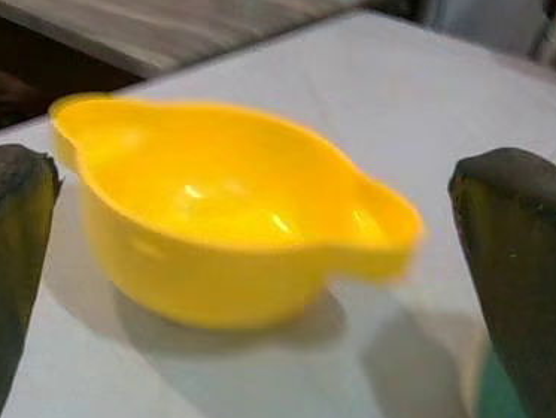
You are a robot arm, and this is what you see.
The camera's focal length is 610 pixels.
Q1. Guess how far the point at (x=394, y=227) is from the lens.
A: 1.528m
B: 0.805m
C: 0.424m
D: 0.224m
A1. D

Q2. What's the camera's distance to the point at (x=111, y=394)?
A: 0.203m
B: 0.077m
C: 0.125m
A2. A

Q3. dist the point at (x=111, y=394) to the point at (x=394, y=227)?
A: 0.113m
B: 0.040m
C: 0.080m
D: 0.056m
A3. A

